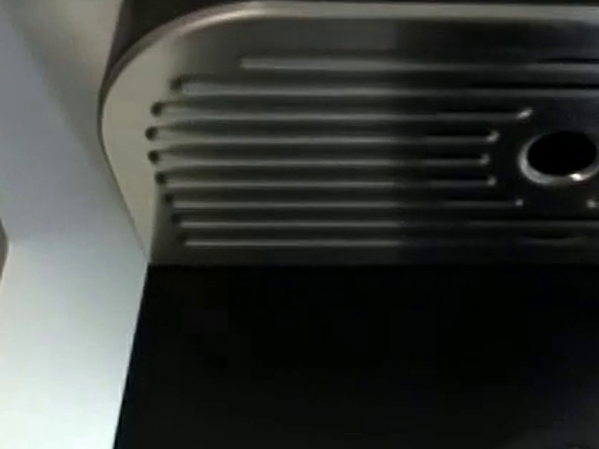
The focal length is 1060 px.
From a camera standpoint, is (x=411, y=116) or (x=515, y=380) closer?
(x=411, y=116)

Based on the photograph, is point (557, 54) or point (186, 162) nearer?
point (557, 54)

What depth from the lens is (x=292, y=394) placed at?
0.359 meters

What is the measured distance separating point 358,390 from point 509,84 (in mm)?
117

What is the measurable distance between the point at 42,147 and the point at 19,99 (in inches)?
0.98

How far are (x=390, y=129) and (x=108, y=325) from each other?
223 mm

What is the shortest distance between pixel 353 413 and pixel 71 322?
0.619 ft

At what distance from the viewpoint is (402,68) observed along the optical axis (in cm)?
30.3

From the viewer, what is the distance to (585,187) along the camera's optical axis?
1.112ft

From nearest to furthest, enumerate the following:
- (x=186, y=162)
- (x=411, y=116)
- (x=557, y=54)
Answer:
(x=557, y=54) < (x=411, y=116) < (x=186, y=162)

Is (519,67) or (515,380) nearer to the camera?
(519,67)

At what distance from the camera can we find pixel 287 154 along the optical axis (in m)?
0.337

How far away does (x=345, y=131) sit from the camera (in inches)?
12.83

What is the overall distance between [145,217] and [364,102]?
0.093 meters

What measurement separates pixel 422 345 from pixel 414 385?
0.052ft

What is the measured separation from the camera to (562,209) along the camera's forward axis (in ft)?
1.141

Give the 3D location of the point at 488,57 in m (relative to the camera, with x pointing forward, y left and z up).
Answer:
(0.297, -0.052, 0.047)

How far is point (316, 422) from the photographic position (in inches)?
13.90

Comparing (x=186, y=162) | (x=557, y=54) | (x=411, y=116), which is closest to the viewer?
(x=557, y=54)

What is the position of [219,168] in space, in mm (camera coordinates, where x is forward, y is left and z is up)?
(345, 23, 17)

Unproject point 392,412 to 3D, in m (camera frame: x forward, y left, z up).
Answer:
(0.352, -0.030, -0.062)

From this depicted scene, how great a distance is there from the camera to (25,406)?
1.875 feet

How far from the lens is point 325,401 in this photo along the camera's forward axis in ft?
1.170
